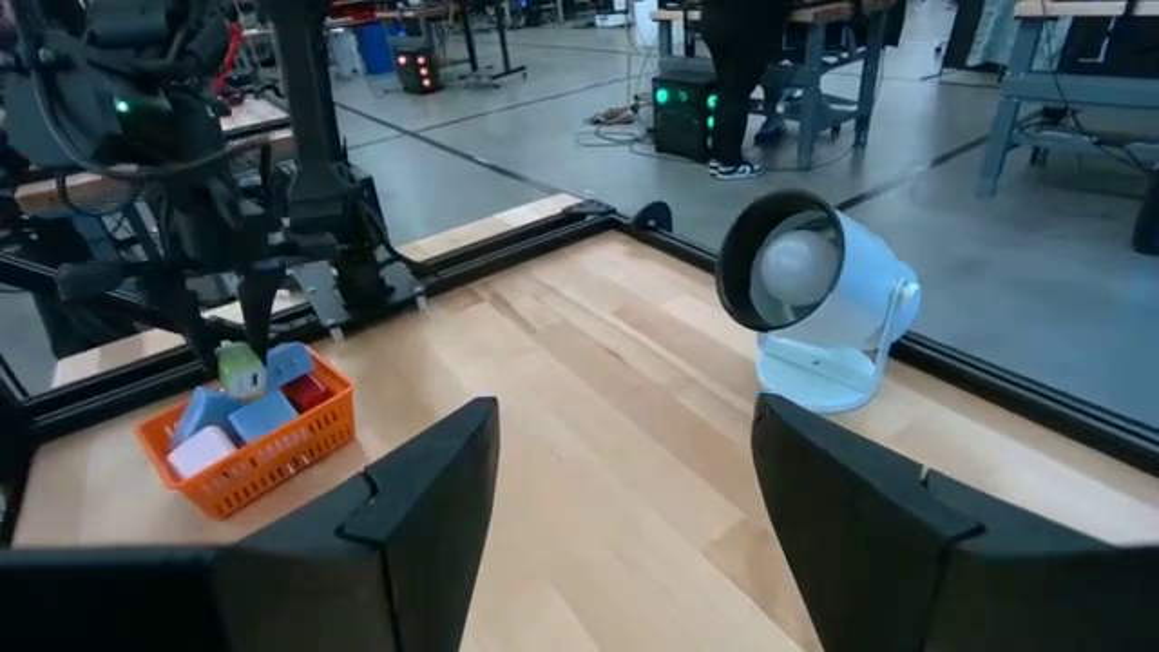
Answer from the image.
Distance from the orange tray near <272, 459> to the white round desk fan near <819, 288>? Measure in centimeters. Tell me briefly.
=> 45.5 cm or so.
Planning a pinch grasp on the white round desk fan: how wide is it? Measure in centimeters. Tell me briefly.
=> Around 15.0 cm across.
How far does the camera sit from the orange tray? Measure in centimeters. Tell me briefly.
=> 48.2 cm from the camera.
